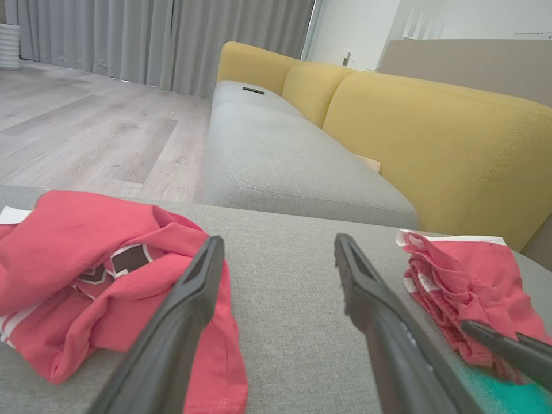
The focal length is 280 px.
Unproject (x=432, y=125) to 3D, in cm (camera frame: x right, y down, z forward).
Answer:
(47.4, -24.7, 85.1)

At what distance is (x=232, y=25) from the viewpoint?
10.485ft

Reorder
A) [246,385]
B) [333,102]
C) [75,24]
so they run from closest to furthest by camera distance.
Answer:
[246,385]
[333,102]
[75,24]

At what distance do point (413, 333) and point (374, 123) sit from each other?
1220 mm

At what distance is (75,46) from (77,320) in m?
3.896

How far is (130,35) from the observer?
9.956ft

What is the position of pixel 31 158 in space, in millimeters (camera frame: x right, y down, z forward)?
(-1012, -203, 1145)

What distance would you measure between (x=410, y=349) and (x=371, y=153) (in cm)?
116.2

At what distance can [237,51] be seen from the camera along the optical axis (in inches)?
102.22

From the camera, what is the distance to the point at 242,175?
66.2 centimetres

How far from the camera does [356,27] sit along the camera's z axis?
7.068 feet

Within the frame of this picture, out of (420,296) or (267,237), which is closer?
(420,296)

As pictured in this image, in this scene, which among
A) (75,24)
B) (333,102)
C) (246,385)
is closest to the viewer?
(246,385)

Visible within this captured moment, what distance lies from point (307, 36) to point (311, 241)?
3.624m

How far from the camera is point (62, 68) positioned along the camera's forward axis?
9.612 feet

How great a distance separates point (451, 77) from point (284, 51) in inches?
103.55

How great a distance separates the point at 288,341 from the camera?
231 mm

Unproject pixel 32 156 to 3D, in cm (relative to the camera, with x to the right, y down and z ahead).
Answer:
(-102.4, -21.5, 116.2)

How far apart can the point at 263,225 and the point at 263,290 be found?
13.9 centimetres

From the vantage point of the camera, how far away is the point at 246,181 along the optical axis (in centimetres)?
64.6

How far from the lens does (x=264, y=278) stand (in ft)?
0.959

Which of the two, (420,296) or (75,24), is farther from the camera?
(75,24)

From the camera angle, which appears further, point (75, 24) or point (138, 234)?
point (75, 24)
